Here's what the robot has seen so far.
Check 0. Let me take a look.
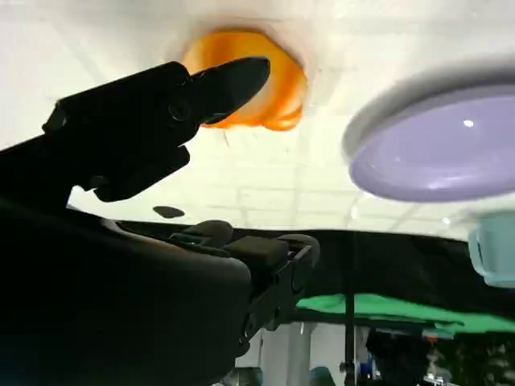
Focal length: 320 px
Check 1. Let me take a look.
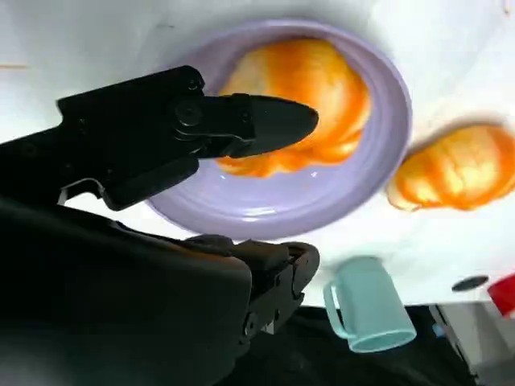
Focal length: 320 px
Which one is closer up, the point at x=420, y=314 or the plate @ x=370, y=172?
the plate @ x=370, y=172

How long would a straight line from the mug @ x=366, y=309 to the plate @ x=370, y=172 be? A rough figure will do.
7 inches

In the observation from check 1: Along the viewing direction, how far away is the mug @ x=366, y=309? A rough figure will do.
14 inches

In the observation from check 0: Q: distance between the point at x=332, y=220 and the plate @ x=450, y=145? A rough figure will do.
10 inches

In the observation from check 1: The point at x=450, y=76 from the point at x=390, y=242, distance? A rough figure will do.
8 inches

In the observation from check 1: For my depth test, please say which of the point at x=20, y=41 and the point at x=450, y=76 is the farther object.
the point at x=450, y=76

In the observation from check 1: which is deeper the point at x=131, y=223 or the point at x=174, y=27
the point at x=131, y=223

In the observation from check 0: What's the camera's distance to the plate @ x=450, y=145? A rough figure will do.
12 inches

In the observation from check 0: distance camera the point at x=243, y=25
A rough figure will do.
8 inches

